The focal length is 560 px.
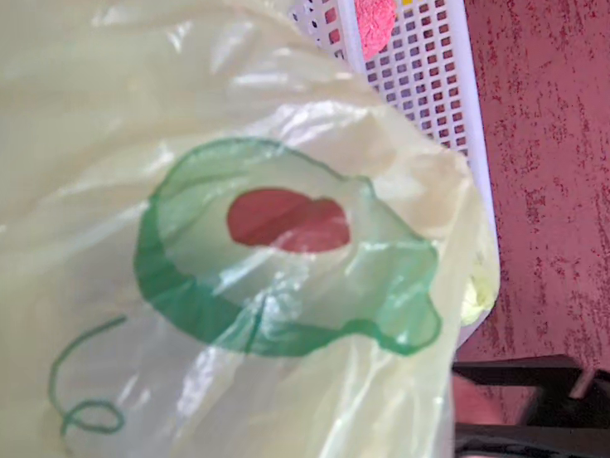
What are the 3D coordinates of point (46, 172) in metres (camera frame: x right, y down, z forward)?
(-0.033, -0.006, 0.072)

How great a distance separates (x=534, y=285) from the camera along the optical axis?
76.0 centimetres

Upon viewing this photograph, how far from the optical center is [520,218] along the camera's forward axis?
0.772m

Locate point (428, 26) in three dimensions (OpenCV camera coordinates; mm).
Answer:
(112, -166, 542)

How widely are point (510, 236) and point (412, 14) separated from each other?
1.157 feet

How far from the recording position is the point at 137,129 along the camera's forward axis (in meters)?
0.076

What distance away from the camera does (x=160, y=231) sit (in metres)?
0.073

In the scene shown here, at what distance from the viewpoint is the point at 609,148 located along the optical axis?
0.721 meters

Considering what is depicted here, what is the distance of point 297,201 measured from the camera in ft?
0.257

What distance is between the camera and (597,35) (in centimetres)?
73.4

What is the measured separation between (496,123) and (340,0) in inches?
20.95

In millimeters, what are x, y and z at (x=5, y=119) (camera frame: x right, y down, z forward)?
(-38, -12, 72)

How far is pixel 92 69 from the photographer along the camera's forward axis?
0.253 feet

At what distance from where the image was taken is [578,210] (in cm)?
73.6
